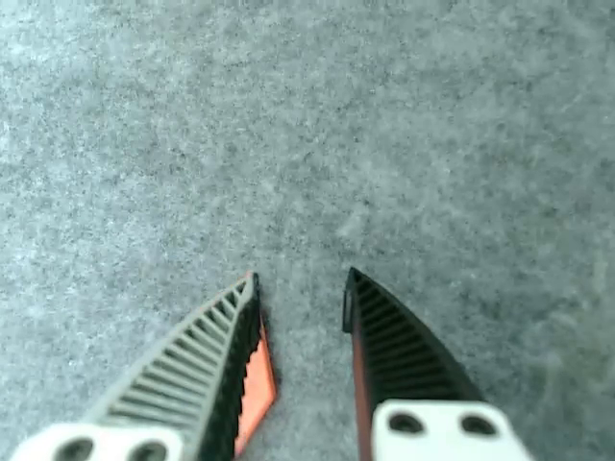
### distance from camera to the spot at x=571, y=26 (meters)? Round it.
about 0.19 m

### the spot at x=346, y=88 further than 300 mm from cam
no

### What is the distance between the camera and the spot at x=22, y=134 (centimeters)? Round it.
about 20 cm

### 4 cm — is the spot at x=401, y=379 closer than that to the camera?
no

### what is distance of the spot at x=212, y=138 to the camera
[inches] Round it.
about 8 in

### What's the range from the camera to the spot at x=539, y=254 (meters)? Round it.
about 0.17 m

